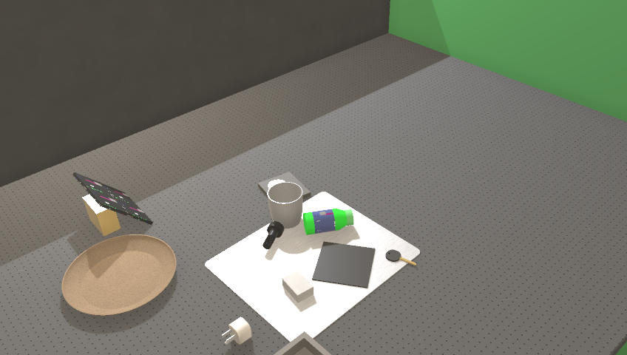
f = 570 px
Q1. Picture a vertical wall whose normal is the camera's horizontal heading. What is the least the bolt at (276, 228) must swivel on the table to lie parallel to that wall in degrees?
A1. 73°

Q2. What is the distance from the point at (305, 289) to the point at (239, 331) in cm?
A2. 13.7 centimetres

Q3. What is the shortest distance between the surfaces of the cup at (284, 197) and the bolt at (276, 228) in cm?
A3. 0.9 centimetres

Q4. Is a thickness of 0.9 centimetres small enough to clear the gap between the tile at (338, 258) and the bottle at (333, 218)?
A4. yes

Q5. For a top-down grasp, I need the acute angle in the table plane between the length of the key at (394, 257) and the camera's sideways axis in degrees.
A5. 42°

